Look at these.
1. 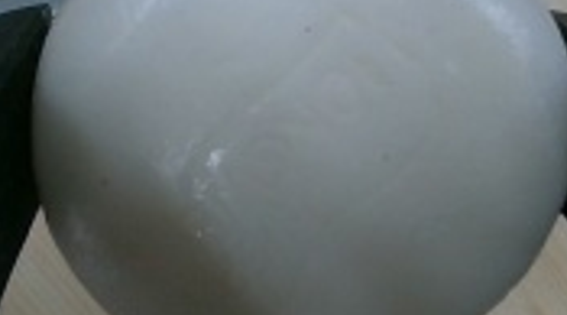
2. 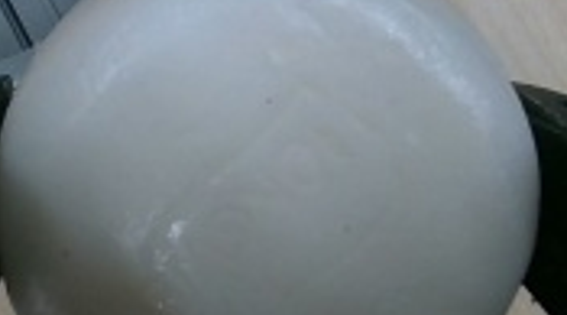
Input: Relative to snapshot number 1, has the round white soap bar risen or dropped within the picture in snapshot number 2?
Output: dropped
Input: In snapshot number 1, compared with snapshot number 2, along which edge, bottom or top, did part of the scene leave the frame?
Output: top
